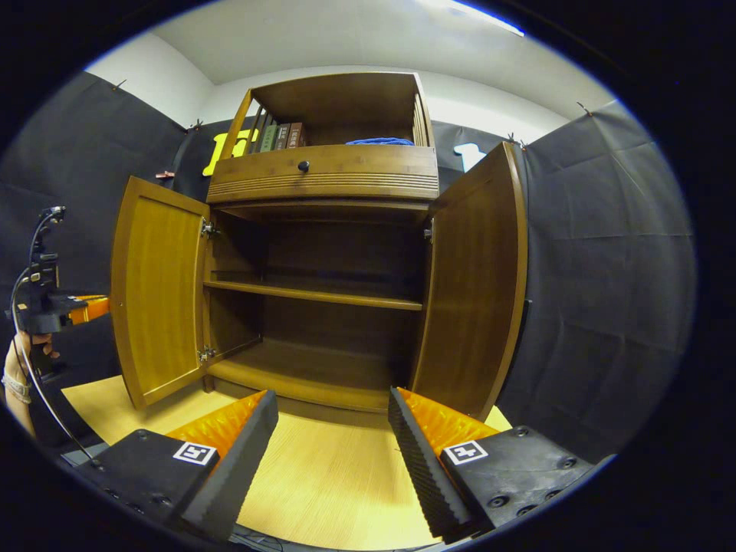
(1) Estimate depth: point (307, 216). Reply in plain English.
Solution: Point (307, 216) lies at roughly 0.641 metres from the camera.
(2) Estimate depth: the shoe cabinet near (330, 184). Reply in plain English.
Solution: The shoe cabinet near (330, 184) lies at roughly 0.476 metres from the camera.
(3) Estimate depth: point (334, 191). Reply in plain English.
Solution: Point (334, 191) lies at roughly 0.474 metres from the camera.
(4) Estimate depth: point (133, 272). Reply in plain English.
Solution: Point (133, 272) lies at roughly 0.299 metres from the camera.
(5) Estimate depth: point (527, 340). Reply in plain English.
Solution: Point (527, 340) lies at roughly 0.945 metres from the camera.
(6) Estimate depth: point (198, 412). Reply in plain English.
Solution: Point (198, 412) lies at roughly 0.440 metres from the camera.
